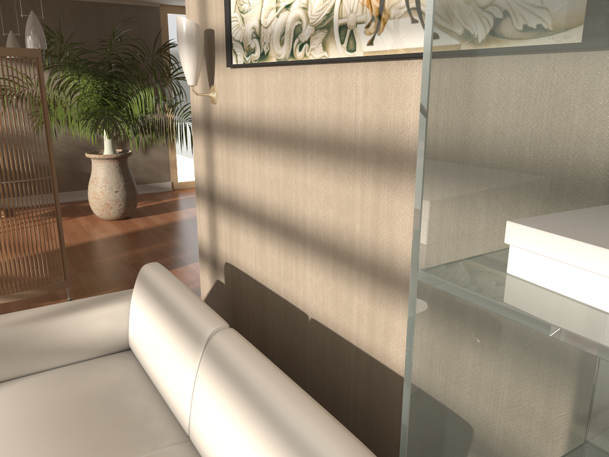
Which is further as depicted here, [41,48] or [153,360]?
[41,48]

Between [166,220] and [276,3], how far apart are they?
428 centimetres

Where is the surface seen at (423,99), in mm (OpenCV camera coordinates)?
(99, -107, 437)

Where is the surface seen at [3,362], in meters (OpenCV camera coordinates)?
(-1.10, 0.49, 1.93)

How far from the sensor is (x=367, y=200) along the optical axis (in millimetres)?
1521

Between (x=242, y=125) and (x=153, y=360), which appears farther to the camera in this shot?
(x=242, y=125)

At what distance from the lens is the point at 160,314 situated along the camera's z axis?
73.6 inches

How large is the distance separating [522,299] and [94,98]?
564 centimetres

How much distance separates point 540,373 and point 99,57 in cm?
686

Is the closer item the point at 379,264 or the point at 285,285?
the point at 379,264

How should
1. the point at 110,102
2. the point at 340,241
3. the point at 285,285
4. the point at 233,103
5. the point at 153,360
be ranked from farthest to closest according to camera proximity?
the point at 110,102, the point at 233,103, the point at 285,285, the point at 153,360, the point at 340,241

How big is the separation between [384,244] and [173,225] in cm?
437

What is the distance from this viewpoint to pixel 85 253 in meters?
4.62

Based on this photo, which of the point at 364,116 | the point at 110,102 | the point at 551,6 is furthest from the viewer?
the point at 110,102

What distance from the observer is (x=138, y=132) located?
5.70 metres

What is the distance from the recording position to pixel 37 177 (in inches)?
252

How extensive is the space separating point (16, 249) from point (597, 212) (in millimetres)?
5138

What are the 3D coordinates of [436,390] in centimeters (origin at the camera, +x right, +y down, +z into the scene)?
(13, 16, 53)

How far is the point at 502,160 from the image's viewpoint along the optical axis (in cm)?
50

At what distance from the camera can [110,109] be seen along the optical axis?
5199 millimetres

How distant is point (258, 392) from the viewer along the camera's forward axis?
1302mm

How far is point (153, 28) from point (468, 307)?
705 centimetres

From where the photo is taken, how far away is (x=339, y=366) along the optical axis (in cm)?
177
